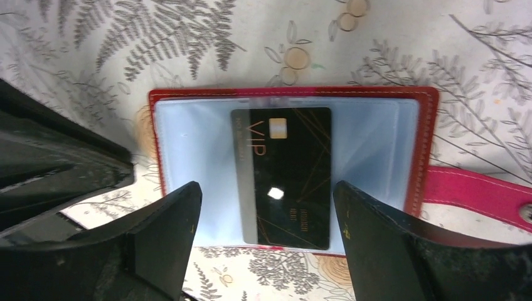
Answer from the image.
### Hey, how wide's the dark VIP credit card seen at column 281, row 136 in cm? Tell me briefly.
roughly 5.2 cm

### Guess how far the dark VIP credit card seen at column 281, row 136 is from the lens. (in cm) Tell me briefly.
The depth is 14.6 cm.

